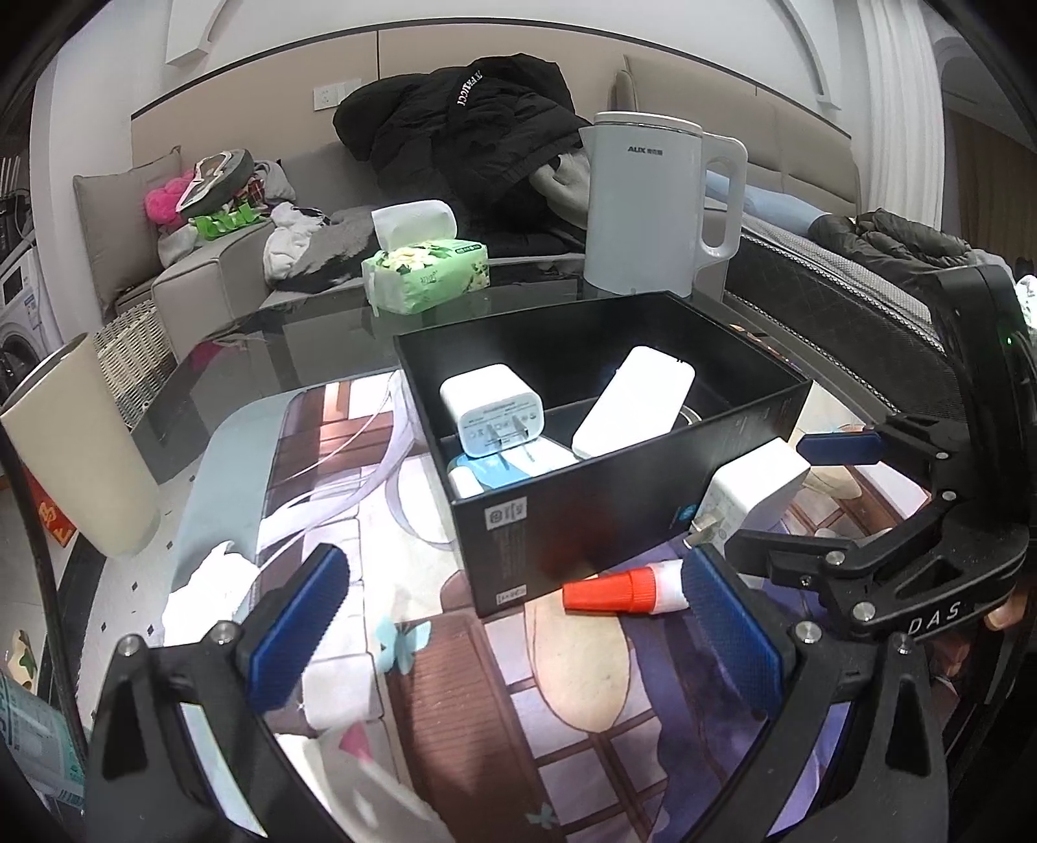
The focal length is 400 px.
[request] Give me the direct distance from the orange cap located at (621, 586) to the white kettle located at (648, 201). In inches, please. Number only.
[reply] 15.8
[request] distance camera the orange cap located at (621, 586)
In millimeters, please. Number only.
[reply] 143
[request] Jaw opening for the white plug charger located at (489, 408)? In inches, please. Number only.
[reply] 1.6
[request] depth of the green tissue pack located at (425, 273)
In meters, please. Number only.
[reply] 0.374
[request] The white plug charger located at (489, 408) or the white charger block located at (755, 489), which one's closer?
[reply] white charger block
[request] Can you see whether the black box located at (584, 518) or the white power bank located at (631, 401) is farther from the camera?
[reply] white power bank
